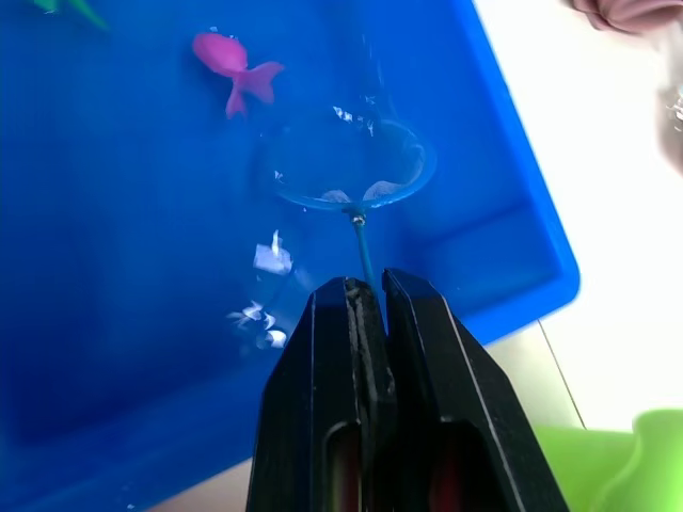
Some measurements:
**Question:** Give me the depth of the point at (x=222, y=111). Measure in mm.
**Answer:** 183mm

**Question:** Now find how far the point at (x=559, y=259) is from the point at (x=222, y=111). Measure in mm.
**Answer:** 149mm

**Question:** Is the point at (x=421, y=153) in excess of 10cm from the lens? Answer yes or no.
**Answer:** yes

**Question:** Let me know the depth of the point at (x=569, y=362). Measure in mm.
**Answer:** 270mm

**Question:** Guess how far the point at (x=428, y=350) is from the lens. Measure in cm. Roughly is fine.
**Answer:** 6cm

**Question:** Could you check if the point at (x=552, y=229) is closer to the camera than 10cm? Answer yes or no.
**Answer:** no

